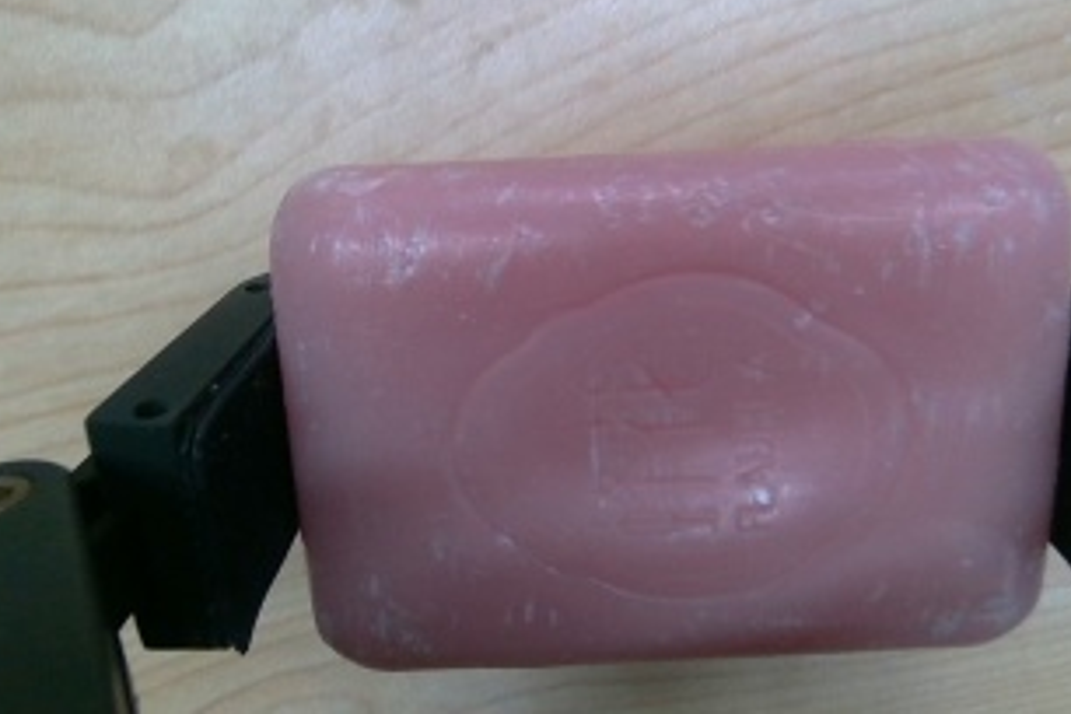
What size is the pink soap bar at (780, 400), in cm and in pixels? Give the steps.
Real size ~ 7.7 cm
Edge pixels: (290, 423), (1060, 387)
Size in the image = sqrt((1060 - 290)**2 + (423 - 387)**2) = 771 px
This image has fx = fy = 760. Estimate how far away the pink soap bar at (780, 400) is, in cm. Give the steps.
Distance from the camera = focal length * real size / size in the image = 760 * 7.7 / 771 = 7.6 cm
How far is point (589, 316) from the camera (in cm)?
7.1
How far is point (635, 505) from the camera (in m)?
0.075
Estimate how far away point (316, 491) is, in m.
0.077
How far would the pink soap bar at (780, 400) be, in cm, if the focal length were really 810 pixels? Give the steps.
Distance from the camera = focal length * real size / size in the image = 810 * 7.7 / 771 = 8.1 cm
